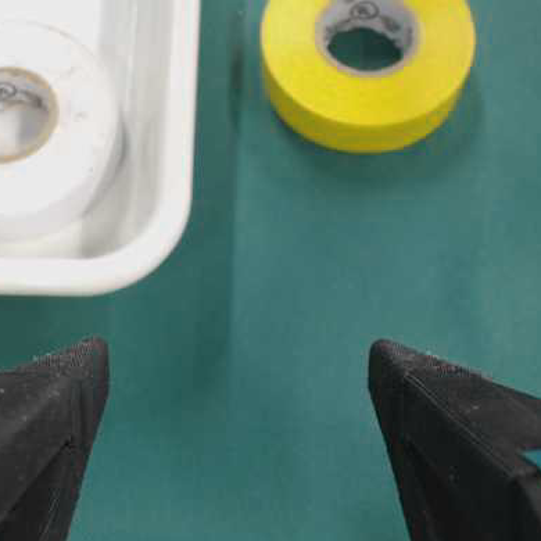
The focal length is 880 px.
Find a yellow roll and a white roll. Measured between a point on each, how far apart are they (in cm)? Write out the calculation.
Yellow roll: pixel (347, 110), depth ≈ 27.1 cm
White roll: pixel (9, 118), depth ≈ 29.2 cm
Gap in the image plane ≈ 10.9 cm
Depth gap = 29.2 - 27.1 = 2.1 cm
Distance = √(gap in the image plane² + depth gap²) = √(10.9² + 2.1²) = 11.1 cm
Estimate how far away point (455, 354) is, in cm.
26.0
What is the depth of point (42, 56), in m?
0.282
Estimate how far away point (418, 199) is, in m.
0.278
